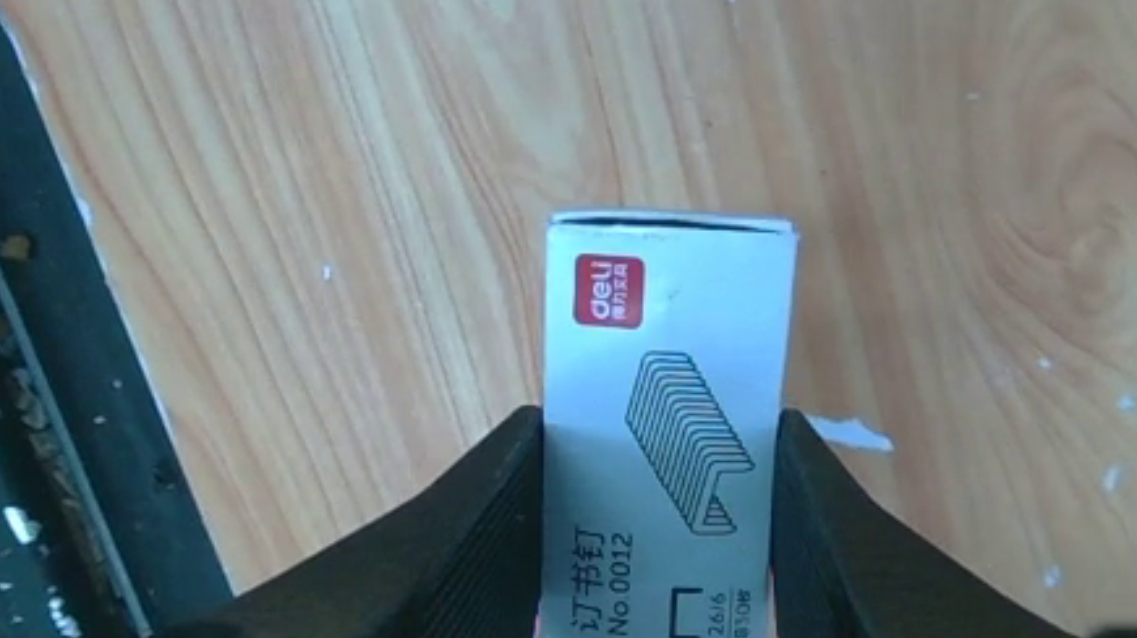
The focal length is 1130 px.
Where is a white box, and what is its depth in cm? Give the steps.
Pixel: (662, 281)
Opposite edges: (544, 430), (771, 446)
Size in the image = sqrt((771 - 544)^2 + (446 - 430)^2) = 228 px
True size ≈ 2.7 cm
Depth = focal length * true size / size in the image = 1130 * 2.7 / 228 = 13.4 cm
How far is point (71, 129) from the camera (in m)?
0.19
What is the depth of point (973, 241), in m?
0.19
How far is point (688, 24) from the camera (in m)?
0.18
